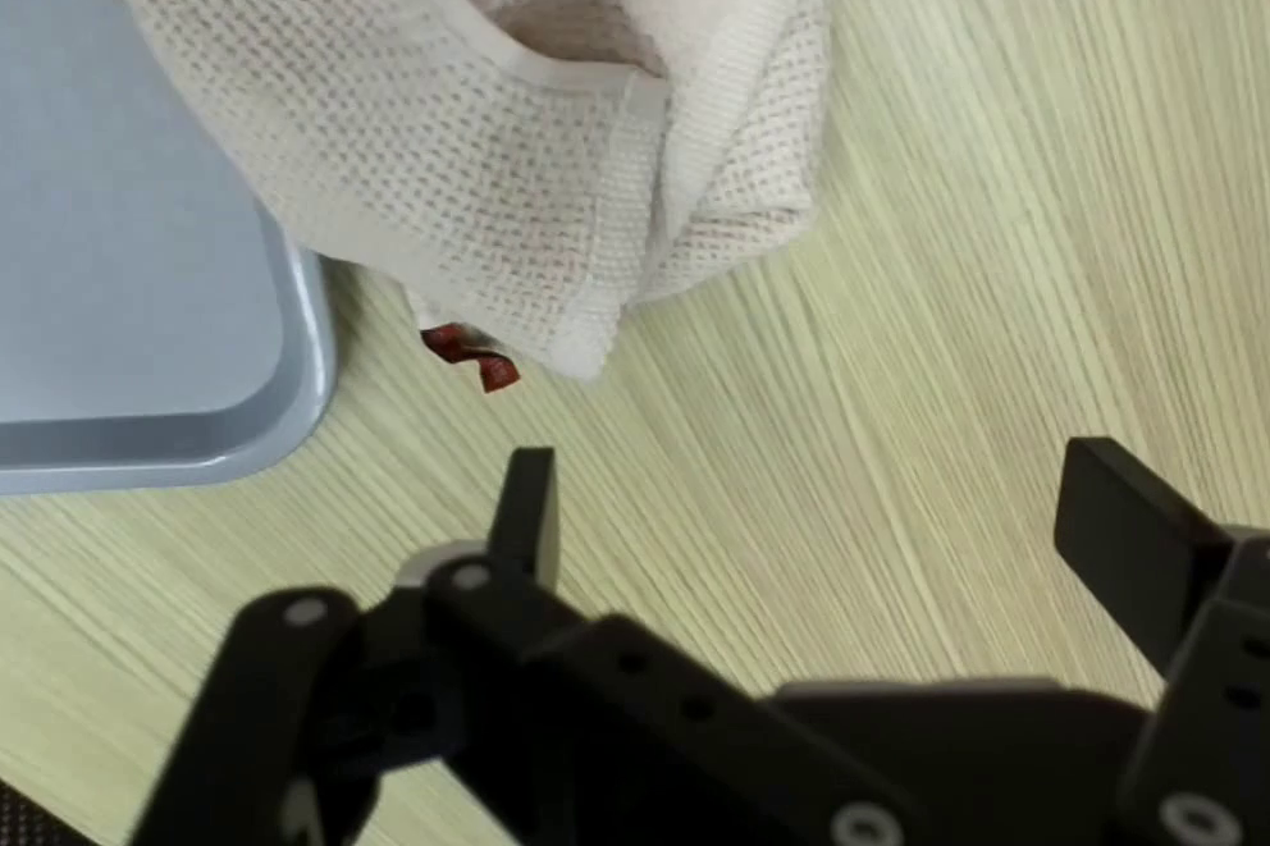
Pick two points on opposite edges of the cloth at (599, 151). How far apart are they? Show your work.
Actual span ≈ 16.3 cm
Opposite edges: (225, 151), (817, 151)
Span in the image = 817 − 225 = 592 px
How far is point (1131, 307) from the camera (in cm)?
33.3
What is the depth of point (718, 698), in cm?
8.4
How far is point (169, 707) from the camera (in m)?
0.402
